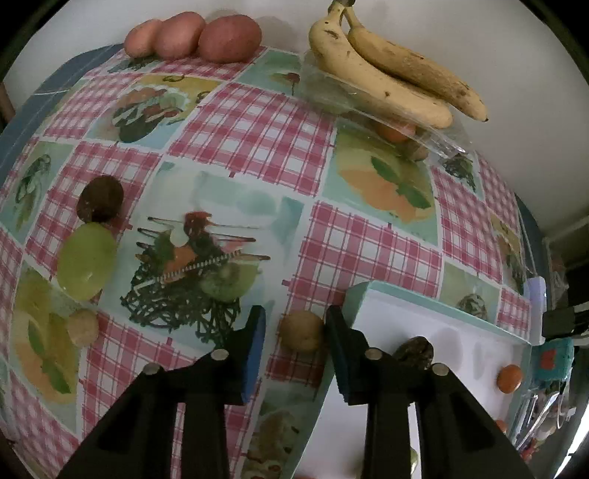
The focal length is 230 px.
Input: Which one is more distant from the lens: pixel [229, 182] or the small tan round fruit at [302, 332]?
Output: Pixel [229, 182].
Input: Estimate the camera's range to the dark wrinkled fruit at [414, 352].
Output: 12.3 cm.
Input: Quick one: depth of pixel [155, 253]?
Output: 13.1 cm.
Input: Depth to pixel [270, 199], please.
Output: 15.7 cm.
